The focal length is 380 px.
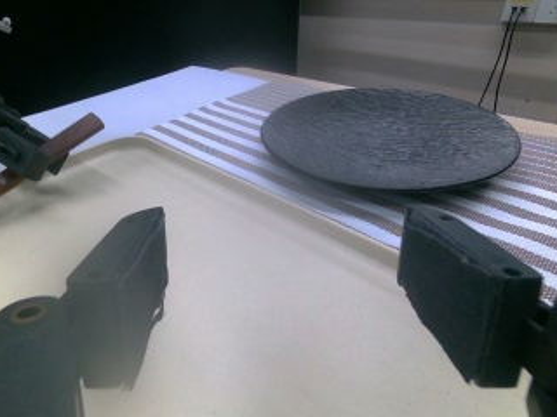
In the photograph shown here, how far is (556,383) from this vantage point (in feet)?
0.21

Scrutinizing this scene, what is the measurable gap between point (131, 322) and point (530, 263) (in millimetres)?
227

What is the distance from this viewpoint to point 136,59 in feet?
2.82

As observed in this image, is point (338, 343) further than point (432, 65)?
No

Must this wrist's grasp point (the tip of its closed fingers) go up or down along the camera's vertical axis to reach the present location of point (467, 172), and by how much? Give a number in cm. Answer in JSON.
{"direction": "up", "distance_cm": 3.3}

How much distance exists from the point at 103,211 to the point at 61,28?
24.93 inches

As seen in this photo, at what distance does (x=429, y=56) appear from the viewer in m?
1.37

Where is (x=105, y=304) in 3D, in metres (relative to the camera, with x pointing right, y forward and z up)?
(-0.031, 0.065, -0.017)

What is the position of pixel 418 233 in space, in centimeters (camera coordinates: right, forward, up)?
(3.3, 9.2, -0.6)

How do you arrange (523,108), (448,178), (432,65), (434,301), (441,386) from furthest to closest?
(432,65), (523,108), (448,178), (441,386), (434,301)

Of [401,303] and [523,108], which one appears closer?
[401,303]

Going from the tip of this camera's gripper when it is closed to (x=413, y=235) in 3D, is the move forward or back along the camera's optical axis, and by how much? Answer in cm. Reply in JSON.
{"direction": "back", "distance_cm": 1.9}

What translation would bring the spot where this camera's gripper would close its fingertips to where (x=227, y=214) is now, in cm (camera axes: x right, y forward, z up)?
(-3.7, 15.5, 0.4)

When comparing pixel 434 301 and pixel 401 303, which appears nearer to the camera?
pixel 434 301

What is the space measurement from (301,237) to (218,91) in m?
0.34

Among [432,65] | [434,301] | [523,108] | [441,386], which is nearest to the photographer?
[434,301]

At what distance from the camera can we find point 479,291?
2.85 inches

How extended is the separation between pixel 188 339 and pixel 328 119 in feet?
0.88

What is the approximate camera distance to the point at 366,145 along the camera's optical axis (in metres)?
0.34

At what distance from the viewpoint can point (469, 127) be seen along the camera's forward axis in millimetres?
342

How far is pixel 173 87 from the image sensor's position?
53.7cm

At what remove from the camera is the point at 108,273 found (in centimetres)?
6.6

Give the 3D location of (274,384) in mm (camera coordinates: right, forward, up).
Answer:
(-2, 163, -76)

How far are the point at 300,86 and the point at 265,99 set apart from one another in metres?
0.07

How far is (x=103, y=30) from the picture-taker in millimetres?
777

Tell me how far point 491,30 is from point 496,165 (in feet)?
4.01

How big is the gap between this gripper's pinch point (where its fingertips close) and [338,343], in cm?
9.0
